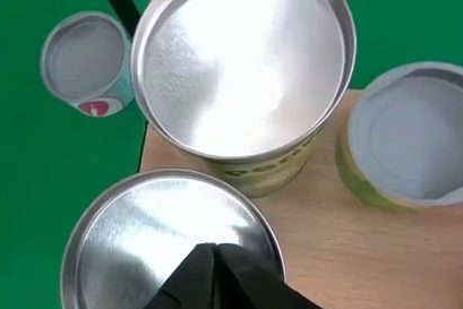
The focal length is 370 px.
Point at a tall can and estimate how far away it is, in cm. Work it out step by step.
Pixel: (242, 63)
Edge pixels: (136, 97), (341, 97)
Size in pixels = 341 - 136 = 205 px
True size ≈ 6.1 cm
Depth = focal length · true size / size in pixels = 370 · 6.1 / 205 = 11.0 cm
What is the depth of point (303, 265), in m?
0.19
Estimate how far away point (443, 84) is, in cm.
16.0
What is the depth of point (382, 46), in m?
0.24
